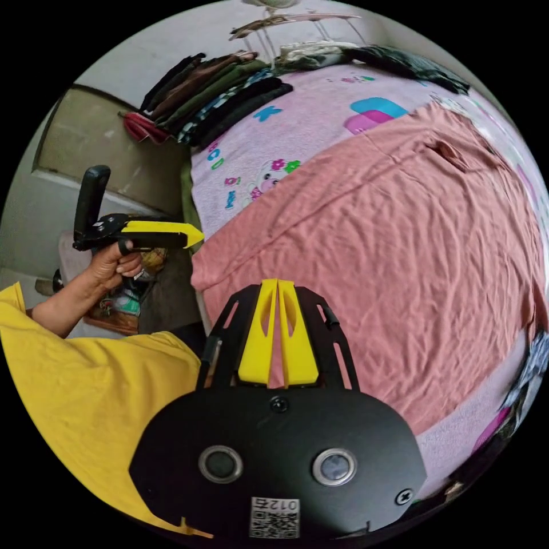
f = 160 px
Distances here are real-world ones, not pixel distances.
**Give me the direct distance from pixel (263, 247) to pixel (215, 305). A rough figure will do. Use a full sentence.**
The distance separating pixel (263, 247) and pixel (215, 305) is roughly 0.10 metres.

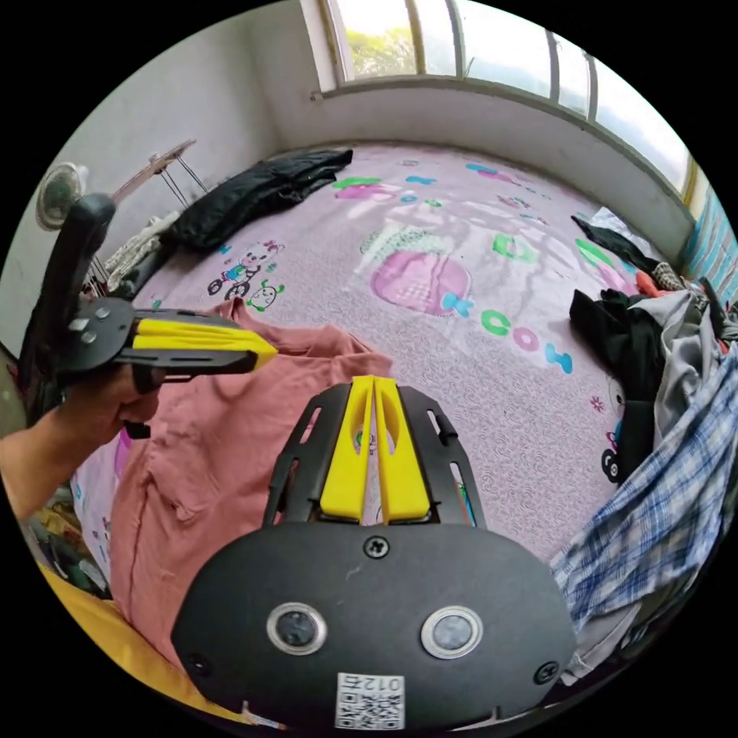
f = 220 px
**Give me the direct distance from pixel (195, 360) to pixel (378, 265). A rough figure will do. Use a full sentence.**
The distance separating pixel (195, 360) and pixel (378, 265) is roughly 0.24 metres.

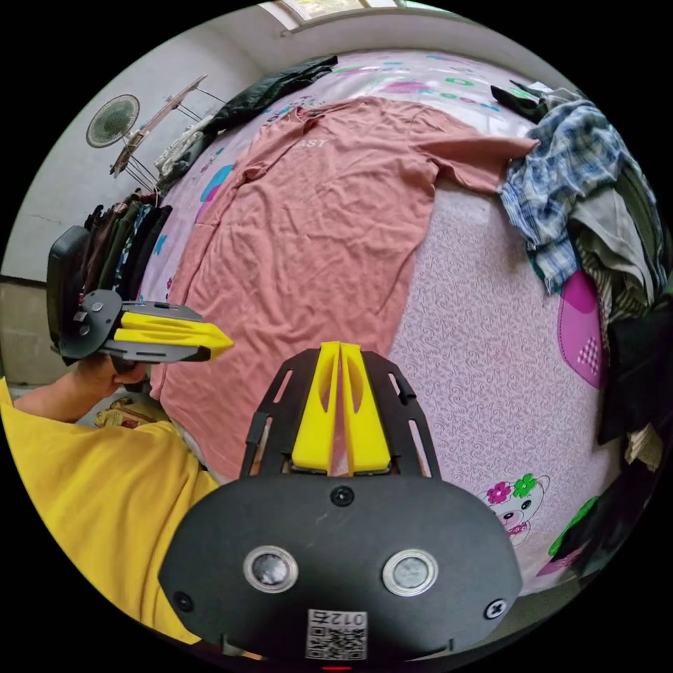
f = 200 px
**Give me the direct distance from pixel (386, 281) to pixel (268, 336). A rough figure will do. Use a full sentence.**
The distance separating pixel (386, 281) and pixel (268, 336) is roughly 0.13 metres.

